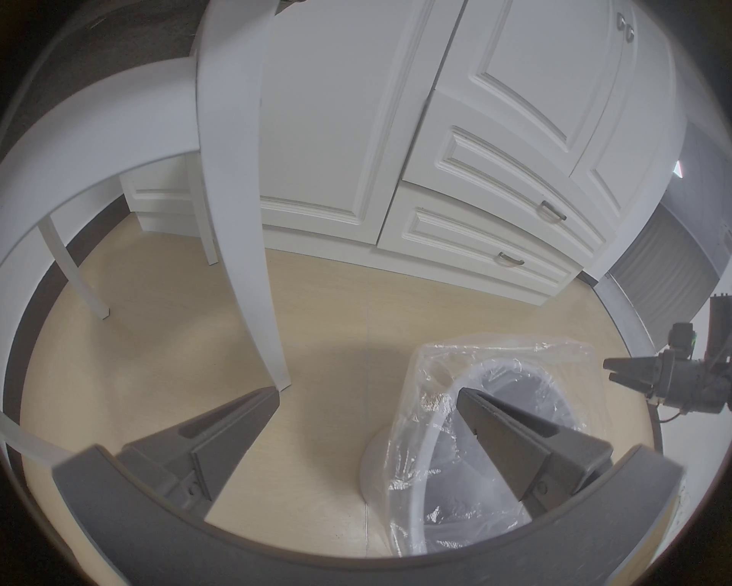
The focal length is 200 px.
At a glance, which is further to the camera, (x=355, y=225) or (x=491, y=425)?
(x=355, y=225)

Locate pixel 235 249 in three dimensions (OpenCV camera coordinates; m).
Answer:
(-0.071, -0.024, 0.095)

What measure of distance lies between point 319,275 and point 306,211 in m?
0.16

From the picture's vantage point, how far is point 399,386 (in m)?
0.36

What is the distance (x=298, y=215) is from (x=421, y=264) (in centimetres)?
35.4

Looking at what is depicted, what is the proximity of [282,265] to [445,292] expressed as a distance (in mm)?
476

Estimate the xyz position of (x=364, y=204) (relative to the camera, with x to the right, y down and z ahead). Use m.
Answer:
(-0.003, -0.196, 0.414)

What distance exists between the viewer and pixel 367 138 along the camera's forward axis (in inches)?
12.11

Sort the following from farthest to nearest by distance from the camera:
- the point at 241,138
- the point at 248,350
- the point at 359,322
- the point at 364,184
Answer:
the point at 359,322
the point at 364,184
the point at 248,350
the point at 241,138

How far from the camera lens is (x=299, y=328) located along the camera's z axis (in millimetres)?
392

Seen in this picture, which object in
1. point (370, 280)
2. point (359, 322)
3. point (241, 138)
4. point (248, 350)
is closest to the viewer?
point (241, 138)

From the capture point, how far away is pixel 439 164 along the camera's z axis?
1.079 ft

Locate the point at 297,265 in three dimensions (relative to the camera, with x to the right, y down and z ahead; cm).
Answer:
(-18.1, -7.6, 50.7)

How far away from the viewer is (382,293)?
0.51 m

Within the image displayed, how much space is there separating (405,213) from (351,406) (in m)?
0.41

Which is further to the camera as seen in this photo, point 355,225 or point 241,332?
point 355,225

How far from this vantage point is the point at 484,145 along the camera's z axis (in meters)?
0.29

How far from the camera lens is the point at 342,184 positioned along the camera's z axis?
0.38 m

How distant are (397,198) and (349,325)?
0.965 feet

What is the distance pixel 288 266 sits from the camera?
1.629 feet

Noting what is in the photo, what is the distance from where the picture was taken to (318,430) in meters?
0.28

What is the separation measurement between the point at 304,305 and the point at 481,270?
513 mm

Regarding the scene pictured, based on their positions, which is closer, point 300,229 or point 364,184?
point 364,184
